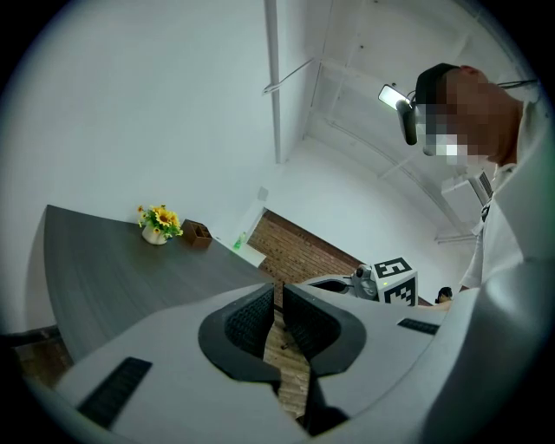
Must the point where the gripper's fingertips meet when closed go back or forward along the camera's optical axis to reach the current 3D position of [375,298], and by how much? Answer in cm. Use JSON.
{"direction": "forward", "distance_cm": 3.6}

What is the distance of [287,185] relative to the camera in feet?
7.094

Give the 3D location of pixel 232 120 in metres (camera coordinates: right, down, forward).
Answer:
(-0.287, -0.693, 0.738)

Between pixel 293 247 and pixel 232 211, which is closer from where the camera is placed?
pixel 232 211

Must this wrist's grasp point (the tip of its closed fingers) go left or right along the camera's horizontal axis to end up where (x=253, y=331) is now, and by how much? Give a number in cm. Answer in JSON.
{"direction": "left", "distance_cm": 2.3}

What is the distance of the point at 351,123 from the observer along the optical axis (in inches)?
64.84

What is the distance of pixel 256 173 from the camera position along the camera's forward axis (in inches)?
61.94

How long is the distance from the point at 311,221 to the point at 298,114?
1.595 metres

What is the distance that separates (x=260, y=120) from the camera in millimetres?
1014

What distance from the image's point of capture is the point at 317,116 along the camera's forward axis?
1806 mm

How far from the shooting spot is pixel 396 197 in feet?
6.769

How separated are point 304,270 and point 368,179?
6.847 ft

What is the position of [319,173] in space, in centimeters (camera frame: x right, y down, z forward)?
(78.3, -86.3, 217.3)

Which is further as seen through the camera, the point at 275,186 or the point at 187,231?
the point at 275,186

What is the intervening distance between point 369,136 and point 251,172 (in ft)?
6.618

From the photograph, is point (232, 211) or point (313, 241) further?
point (313, 241)

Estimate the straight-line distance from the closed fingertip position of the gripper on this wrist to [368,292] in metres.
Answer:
0.144

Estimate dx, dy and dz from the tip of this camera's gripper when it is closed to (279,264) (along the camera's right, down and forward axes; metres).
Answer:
(0.068, 0.685, 2.067)

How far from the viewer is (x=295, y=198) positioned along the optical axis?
83.79 inches

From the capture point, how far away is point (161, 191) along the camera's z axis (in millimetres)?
565

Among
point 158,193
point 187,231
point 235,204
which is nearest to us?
point 158,193

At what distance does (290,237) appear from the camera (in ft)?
7.330

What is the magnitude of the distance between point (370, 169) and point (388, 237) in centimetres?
133.1

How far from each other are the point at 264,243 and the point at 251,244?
0.229 m

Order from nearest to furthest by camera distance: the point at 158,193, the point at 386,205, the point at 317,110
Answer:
the point at 158,193
the point at 317,110
the point at 386,205

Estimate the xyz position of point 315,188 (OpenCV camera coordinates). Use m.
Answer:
(0.678, -0.564, 2.137)

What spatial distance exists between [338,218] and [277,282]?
1495 mm
